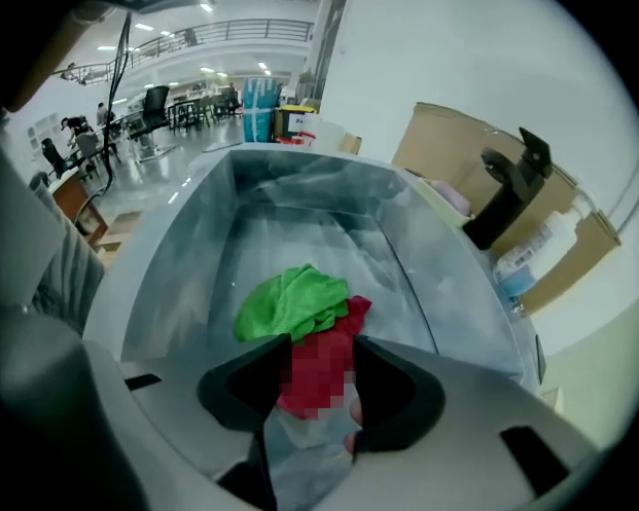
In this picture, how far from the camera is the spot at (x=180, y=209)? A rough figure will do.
11cm.
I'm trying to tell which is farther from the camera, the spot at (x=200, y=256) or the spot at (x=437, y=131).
The spot at (x=437, y=131).
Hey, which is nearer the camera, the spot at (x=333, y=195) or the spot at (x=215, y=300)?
The spot at (x=215, y=300).
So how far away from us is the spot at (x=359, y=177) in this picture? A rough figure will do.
31cm.
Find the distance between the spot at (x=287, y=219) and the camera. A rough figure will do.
31cm.
